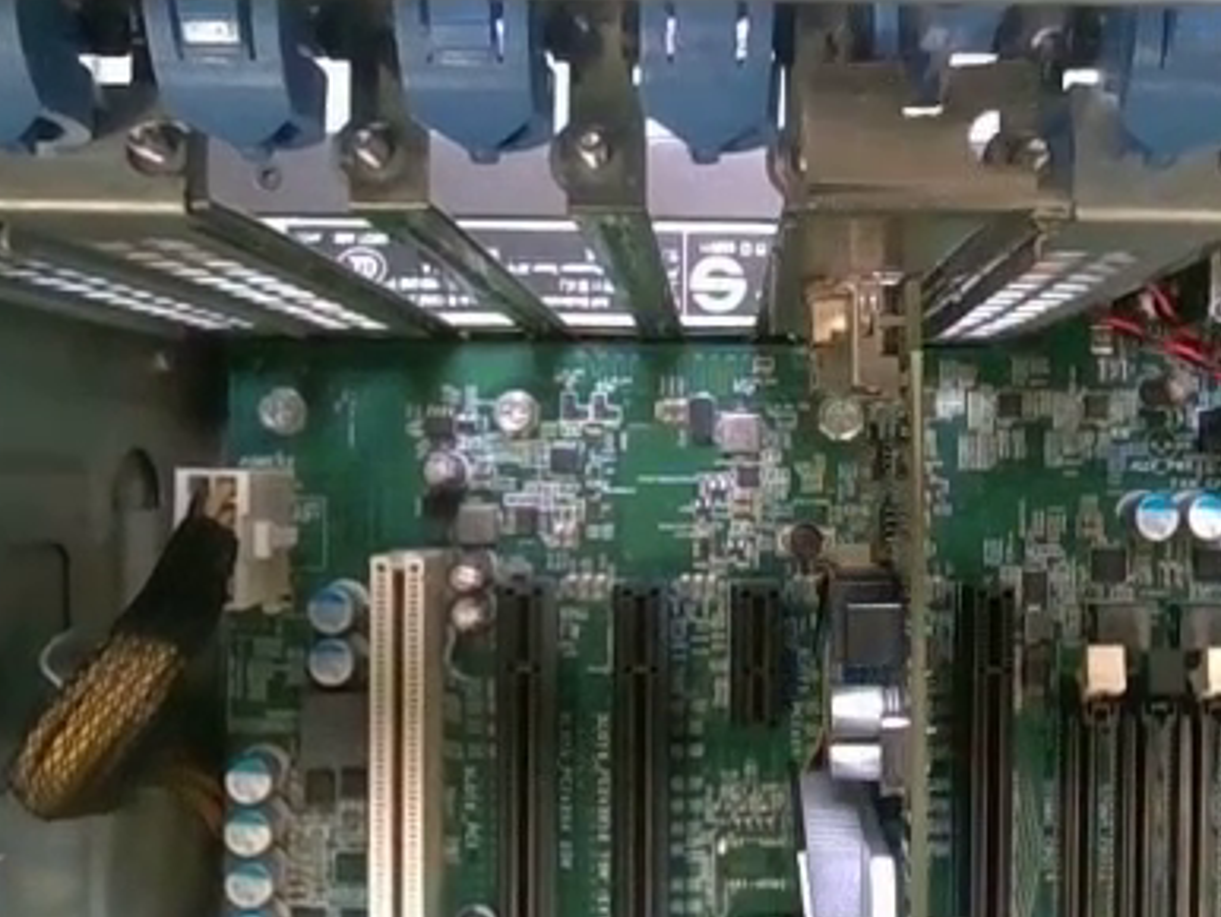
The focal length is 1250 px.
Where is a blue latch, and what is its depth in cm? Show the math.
Location: (472, 64)
Edge pixels: (407, 85), (538, 61)
Size in pixels = sqrt((538 - 407)**2 + (85 - 61)**2) = 133 px
Actual size ~ 1.1 cm
Distance from the camera = focal length * actual size / size in pixels = 1250 * 1.1 / 133 = 10.3 cm
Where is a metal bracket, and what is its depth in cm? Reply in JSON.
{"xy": [852, 305], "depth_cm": 19.2}
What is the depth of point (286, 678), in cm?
22.2
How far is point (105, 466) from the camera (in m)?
0.20
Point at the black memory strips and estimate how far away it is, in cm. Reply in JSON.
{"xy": [1178, 811], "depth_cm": 22.4}
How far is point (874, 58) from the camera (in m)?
0.11
